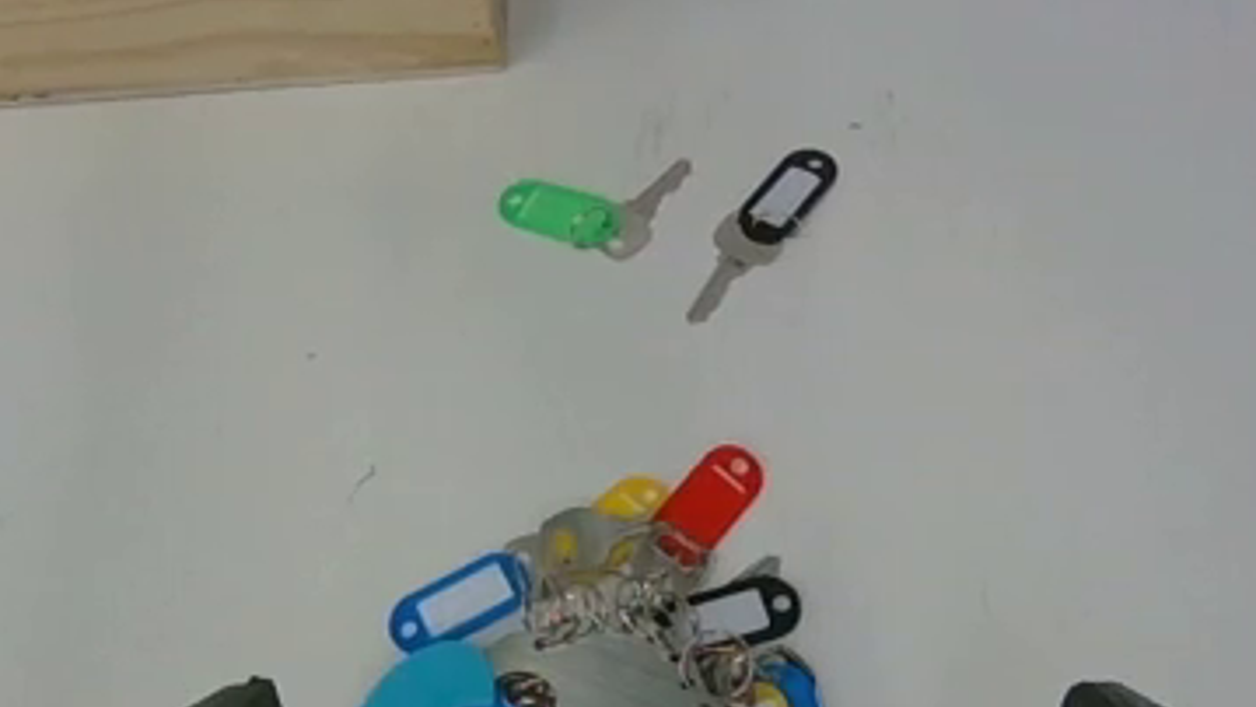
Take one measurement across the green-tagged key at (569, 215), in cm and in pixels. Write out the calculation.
Real size ≈ 4.6 cm
Edge pixels: (506, 194), (616, 231)
Apparent size = √((616 − 506)² + (231 − 194)²) = 116 px
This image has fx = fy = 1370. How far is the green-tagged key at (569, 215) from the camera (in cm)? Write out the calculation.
Distance = focal length × real size ÷ apparent size = 1370 × 4.6 ÷ 116 = 54.3 cm
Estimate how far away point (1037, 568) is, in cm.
44.6
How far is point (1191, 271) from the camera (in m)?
0.493
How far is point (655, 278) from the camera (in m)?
0.503
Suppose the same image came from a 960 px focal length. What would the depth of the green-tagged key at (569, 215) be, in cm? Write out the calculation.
Distance = focal length × real size ÷ apparent size = 960 × 4.6 ÷ 116 = 38.1 cm
